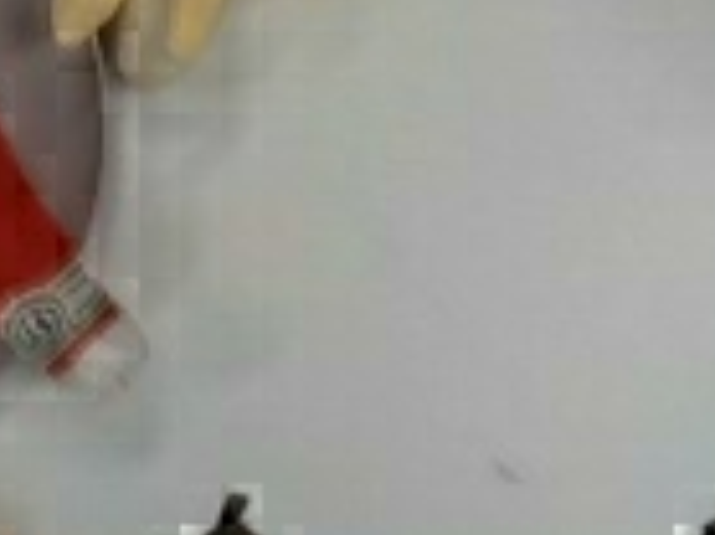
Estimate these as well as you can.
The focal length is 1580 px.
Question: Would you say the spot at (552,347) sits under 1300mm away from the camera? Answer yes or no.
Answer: yes

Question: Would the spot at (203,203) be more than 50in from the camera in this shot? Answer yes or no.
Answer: no

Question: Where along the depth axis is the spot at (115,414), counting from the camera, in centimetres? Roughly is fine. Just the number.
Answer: 53

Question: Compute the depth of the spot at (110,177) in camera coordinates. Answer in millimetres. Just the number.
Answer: 526

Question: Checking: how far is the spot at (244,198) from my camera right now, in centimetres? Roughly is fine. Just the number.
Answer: 53

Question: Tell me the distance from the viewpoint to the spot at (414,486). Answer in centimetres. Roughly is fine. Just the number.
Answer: 54

